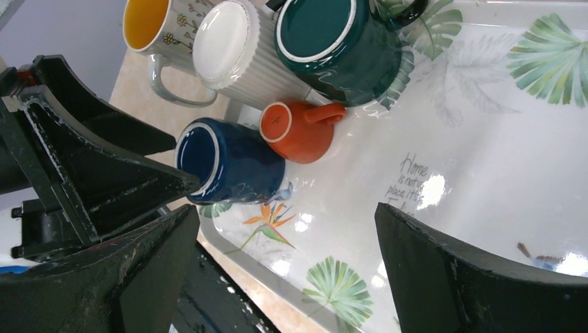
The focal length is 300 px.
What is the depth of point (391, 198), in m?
0.27
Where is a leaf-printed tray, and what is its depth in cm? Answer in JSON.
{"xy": [462, 150], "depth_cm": 23.9}
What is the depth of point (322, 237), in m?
0.30
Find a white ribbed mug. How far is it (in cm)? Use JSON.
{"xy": [241, 71], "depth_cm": 25.4}
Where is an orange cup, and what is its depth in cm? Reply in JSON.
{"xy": [297, 124], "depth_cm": 26.8}
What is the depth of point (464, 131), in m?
0.24
